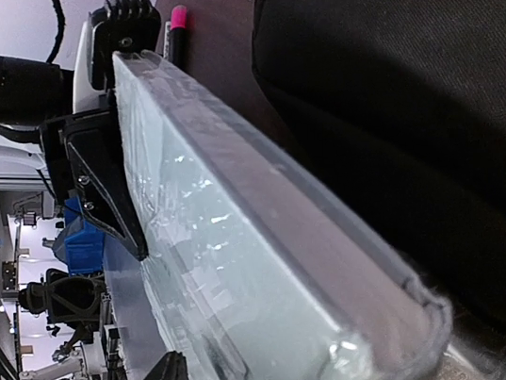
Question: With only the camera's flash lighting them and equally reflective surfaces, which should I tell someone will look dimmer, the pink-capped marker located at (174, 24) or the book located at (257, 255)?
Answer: The pink-capped marker

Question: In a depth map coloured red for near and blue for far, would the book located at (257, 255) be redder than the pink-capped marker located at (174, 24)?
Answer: Yes

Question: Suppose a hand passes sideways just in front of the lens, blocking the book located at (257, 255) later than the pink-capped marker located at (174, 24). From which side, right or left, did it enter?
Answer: Left

